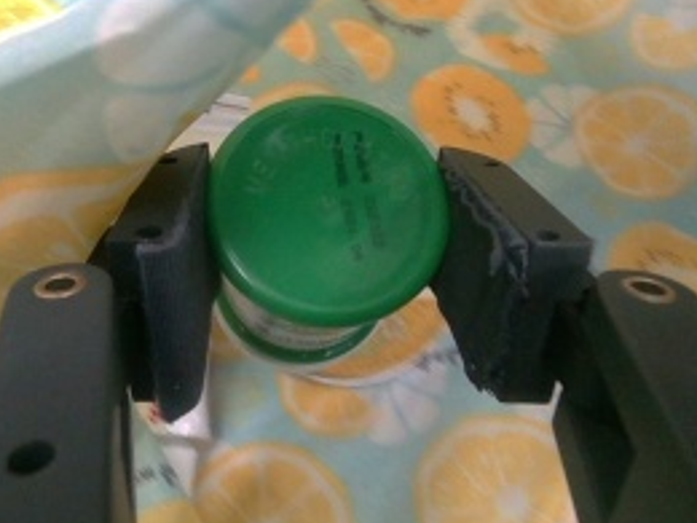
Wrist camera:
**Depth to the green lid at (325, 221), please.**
0.088 meters

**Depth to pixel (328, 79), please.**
0.230 meters

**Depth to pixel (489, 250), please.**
0.087 meters

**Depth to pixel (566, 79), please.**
0.247 meters

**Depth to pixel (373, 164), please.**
0.092 meters

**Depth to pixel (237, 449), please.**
0.170 meters

